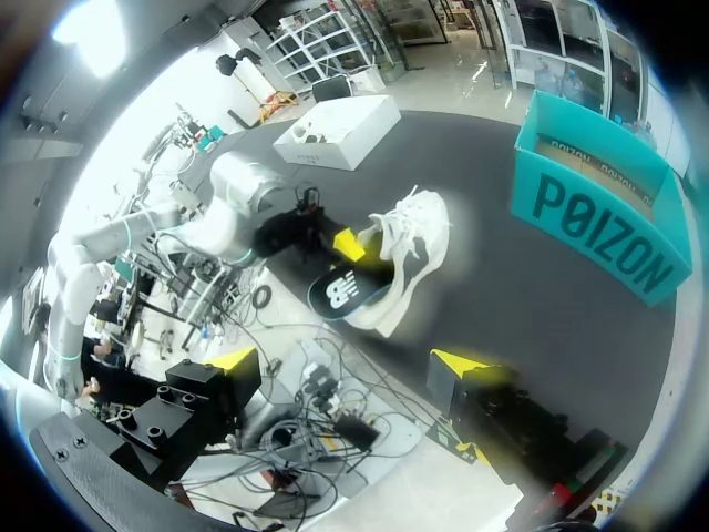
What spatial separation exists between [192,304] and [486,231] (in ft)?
7.107

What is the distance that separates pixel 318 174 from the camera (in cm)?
69.4

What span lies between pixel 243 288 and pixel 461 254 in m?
1.830

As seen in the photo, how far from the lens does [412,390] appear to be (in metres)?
0.323

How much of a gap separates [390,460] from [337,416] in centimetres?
33.2

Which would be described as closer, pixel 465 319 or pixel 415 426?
pixel 465 319

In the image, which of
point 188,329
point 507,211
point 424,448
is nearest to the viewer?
point 507,211

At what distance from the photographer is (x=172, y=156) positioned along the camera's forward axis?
3.023 metres

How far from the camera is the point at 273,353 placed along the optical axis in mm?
1415

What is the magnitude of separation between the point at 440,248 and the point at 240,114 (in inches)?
205.77

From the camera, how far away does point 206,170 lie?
1.611 metres

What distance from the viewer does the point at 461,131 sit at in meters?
0.512

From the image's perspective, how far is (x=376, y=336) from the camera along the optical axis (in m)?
0.392

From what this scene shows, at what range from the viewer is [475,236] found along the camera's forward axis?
1.254 feet

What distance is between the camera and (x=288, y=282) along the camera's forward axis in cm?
54.4

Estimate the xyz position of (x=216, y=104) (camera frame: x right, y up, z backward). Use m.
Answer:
(-2.587, 3.270, -3.271)

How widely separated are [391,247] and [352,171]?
15.00 inches

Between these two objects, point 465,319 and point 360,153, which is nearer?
point 465,319

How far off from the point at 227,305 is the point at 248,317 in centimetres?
31.7

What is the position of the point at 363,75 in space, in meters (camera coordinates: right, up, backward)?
(0.240, 2.639, -2.394)

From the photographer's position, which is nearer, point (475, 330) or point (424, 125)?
point (475, 330)

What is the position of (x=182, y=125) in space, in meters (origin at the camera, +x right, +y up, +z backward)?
(-1.177, 1.026, -1.131)

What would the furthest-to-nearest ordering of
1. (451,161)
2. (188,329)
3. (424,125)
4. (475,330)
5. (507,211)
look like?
(188,329) > (424,125) > (451,161) > (507,211) > (475,330)
